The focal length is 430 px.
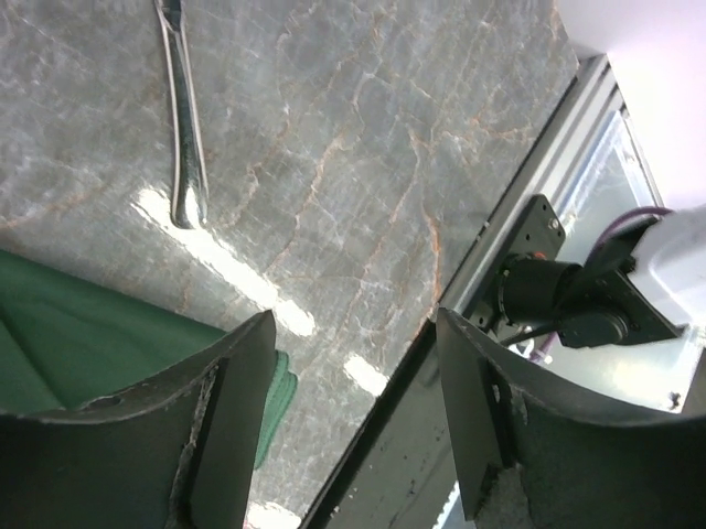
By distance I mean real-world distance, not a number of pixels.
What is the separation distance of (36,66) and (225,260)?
0.129 metres

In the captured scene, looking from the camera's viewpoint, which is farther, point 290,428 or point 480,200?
point 480,200

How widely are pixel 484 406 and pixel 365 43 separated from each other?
285 millimetres

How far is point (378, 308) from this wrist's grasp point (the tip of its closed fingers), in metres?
0.185

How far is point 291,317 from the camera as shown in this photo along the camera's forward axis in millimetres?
290

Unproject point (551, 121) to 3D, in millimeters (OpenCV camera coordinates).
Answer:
(201, -151, 449)

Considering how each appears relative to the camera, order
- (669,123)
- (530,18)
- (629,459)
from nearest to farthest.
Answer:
(629,459) → (530,18) → (669,123)

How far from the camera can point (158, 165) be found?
0.235 metres

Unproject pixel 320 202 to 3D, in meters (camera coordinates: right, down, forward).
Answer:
(-0.026, -0.044, 0.296)

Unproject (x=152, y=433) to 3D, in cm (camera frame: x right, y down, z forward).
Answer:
(-3.0, 2.5, 6.3)

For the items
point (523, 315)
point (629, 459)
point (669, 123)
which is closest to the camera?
point (629, 459)

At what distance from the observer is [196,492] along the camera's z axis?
8.0 cm

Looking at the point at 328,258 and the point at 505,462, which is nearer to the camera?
the point at 505,462

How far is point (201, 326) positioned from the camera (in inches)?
9.29

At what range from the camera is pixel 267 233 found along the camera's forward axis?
0.902ft

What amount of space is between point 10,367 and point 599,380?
603 millimetres

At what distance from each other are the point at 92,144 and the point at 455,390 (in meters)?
0.210

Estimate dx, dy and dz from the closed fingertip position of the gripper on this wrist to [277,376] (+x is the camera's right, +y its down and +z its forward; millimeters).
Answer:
(-46, 46, 104)

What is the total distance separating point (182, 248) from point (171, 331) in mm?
49

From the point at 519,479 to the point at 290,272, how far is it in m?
0.227

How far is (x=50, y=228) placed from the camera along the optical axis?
0.684 ft

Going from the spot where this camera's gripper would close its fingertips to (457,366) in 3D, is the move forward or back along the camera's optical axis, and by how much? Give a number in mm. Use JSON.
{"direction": "back", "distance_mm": 28}

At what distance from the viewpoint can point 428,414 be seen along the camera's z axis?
1.222ft

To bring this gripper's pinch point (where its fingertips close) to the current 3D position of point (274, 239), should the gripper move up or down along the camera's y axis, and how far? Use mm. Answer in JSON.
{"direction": "up", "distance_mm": 36}

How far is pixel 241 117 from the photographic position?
0.259 m

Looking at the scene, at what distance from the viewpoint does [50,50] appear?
0.665 feet
